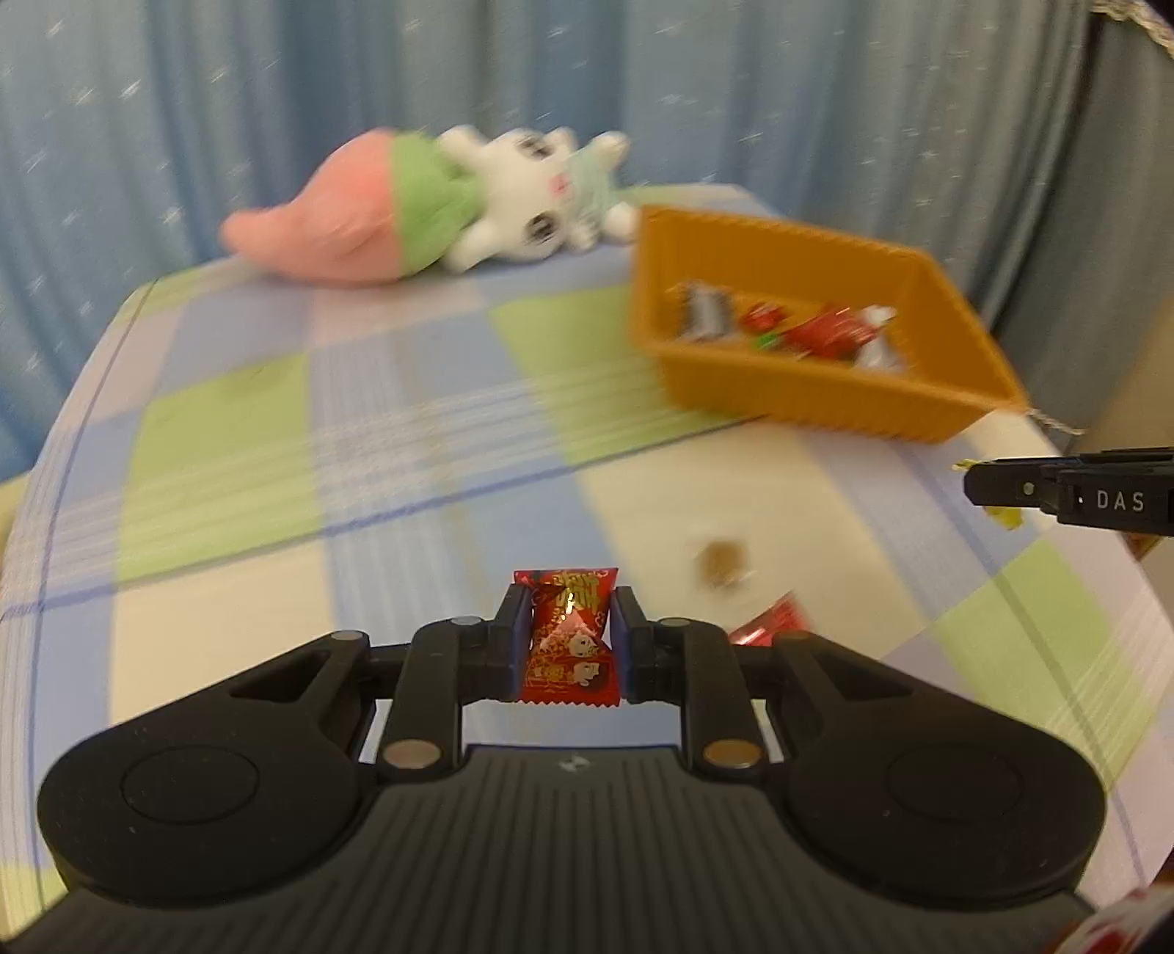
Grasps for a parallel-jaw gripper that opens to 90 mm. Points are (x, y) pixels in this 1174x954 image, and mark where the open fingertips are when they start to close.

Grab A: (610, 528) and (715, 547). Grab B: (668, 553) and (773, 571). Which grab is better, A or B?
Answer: B

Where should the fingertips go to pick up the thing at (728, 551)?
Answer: [[679, 569], [759, 567]]

